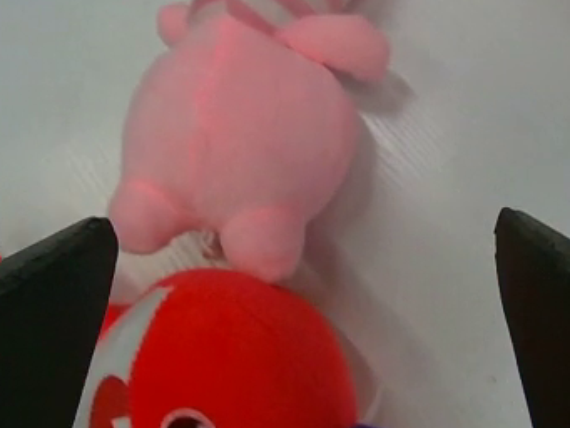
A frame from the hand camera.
Lateral shift needed to align the end effector with the shark at (223,405)? Report lengths in centimeters. Format: JSON Use signs: + is right. Answer: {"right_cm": -3.3}
I want to know how far the shark at (223,405) is from the camera. Report lengths in centimeters. Format: JSON Answer: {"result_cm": 24.6}
